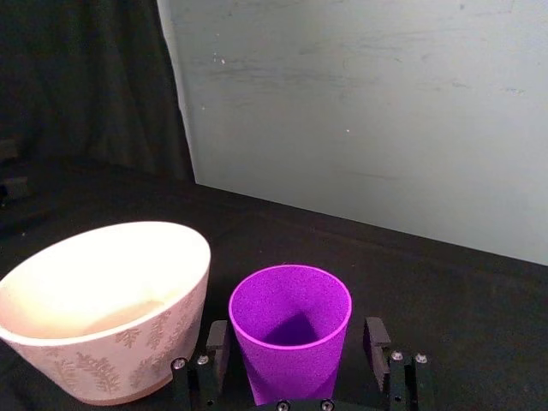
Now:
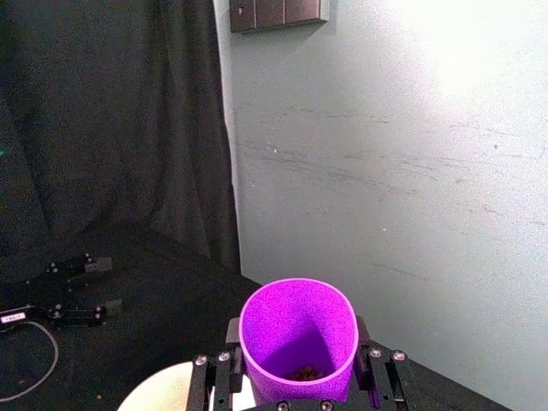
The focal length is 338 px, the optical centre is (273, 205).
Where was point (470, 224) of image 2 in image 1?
[439, 106]
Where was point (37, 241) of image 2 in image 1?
out of view
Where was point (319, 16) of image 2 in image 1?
out of view
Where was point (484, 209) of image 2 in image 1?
[453, 85]
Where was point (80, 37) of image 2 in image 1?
out of view
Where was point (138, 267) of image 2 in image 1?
[68, 188]
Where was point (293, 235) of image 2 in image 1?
[251, 158]
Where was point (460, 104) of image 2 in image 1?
out of view
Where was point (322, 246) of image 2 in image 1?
[283, 163]
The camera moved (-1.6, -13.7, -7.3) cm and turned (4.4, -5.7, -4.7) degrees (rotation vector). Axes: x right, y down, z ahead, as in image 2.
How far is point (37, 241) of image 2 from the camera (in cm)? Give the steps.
Match in image 1: out of view, so can't triangulate
Depth ≈ 78.1 cm
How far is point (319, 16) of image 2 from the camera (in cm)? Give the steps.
Match in image 1: out of view, so can't triangulate
Depth ≈ 69.1 cm
